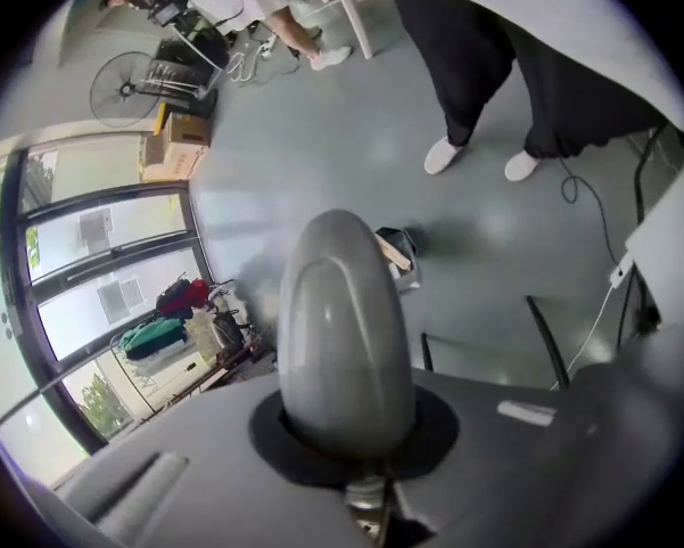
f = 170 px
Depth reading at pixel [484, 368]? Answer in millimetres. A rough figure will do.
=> 874 millimeters
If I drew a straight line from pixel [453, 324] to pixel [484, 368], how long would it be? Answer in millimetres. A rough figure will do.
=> 452 millimeters
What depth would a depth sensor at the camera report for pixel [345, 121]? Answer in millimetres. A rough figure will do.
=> 781 millimeters
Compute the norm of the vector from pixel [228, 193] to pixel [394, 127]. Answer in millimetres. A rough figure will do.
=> 1524 millimeters
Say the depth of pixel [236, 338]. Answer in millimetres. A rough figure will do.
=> 1819 millimeters
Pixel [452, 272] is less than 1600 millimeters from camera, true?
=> Yep
